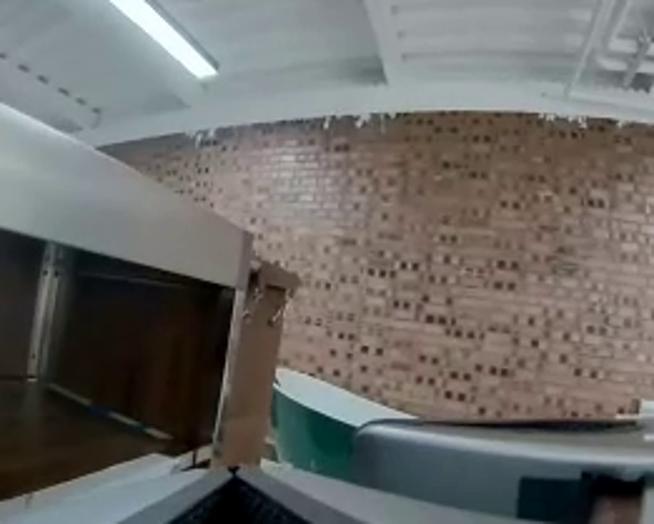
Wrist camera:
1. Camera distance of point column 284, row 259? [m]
2.63
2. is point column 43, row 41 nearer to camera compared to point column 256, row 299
No.
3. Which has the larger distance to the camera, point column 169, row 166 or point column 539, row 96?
point column 169, row 166
